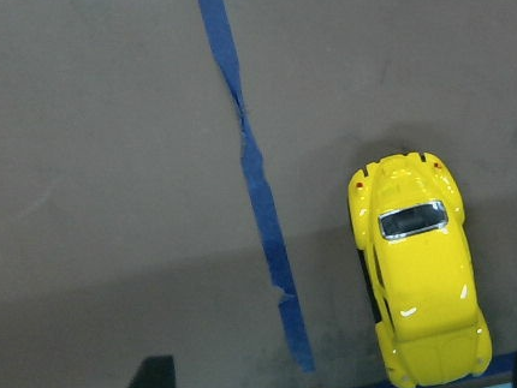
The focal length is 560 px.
Q1. Give the true size of the car along its longest axis. Reply in plain English.
A1. About 10.1 centimetres.

Q2. What's the grasp width for the car? Reply in plain English.
A2. Probably around 4.5 centimetres.

